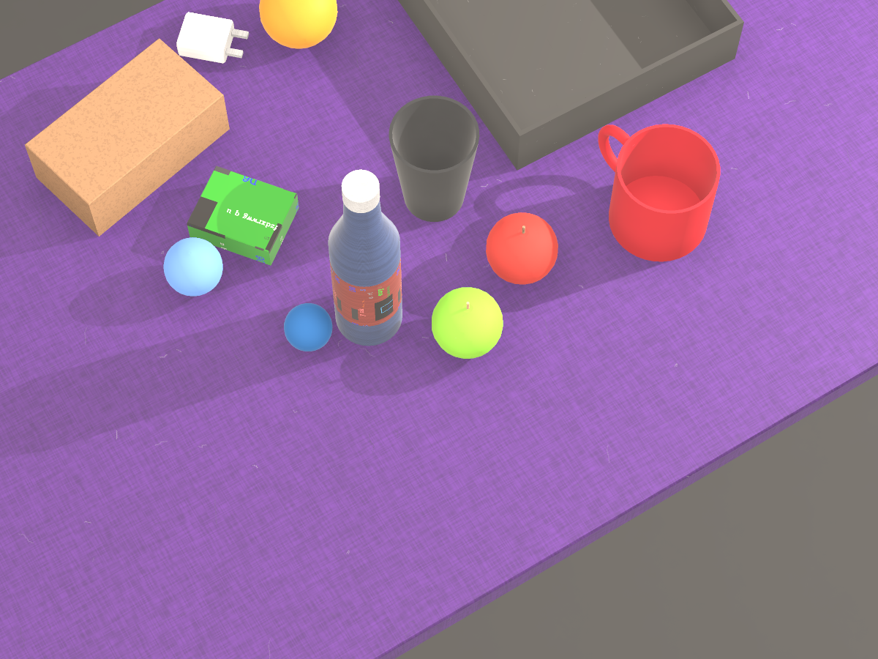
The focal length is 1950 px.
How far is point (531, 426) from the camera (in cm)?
170.1
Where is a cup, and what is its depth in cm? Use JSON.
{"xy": [434, 146], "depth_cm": 177.9}
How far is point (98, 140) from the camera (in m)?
1.756
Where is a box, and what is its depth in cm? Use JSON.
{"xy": [128, 136], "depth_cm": 175.8}
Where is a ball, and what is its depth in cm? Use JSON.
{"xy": [308, 327], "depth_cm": 169.7}
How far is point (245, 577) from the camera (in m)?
1.640
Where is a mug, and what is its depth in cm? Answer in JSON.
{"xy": [661, 183], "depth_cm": 180.3}
